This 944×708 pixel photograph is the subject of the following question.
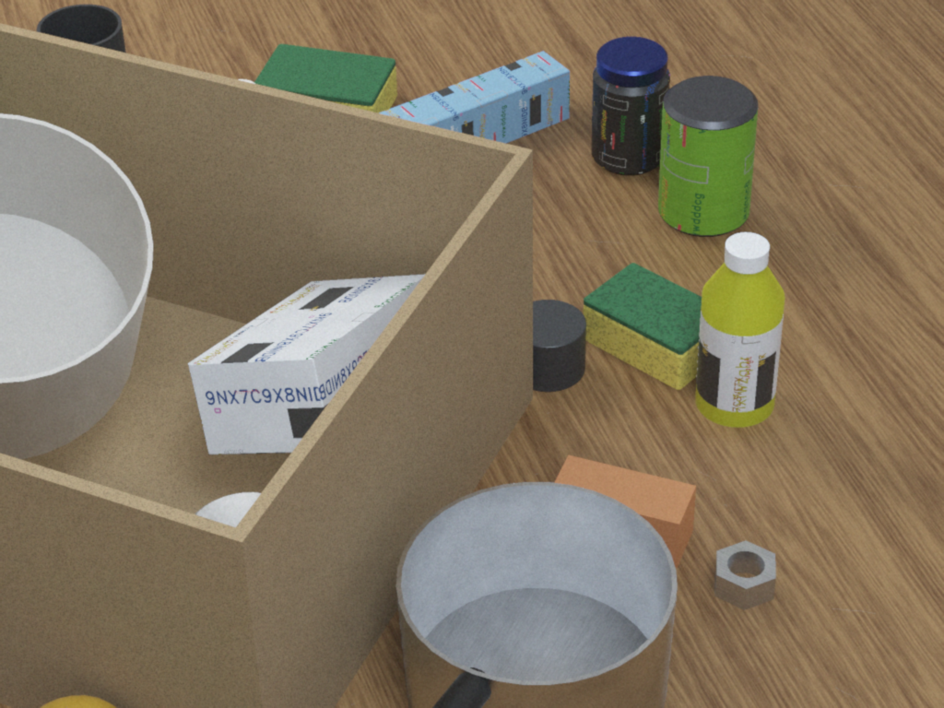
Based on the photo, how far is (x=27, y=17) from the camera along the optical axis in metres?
1.990

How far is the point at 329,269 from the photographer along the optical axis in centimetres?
155.9

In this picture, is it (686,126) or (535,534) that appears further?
(686,126)

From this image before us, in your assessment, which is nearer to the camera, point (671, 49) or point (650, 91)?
point (650, 91)

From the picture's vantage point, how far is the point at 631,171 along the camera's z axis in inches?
69.58

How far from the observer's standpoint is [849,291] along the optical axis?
1654 millimetres

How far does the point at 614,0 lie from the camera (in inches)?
78.52

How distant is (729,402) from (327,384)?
322mm

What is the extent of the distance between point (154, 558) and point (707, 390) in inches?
19.40

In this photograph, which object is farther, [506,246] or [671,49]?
[671,49]

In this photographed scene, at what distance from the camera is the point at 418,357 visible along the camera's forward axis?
132.2 centimetres

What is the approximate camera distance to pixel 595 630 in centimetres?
138.3

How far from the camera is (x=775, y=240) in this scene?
1.706 m

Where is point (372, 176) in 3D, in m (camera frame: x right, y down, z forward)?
(-0.069, -0.123, 1.486)

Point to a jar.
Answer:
(629, 105)

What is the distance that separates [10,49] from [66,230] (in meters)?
0.164

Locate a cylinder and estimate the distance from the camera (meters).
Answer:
[558, 345], 1.543 meters

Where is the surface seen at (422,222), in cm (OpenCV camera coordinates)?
(-3.4, -9.2, 149.3)

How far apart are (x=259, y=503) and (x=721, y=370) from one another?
453mm
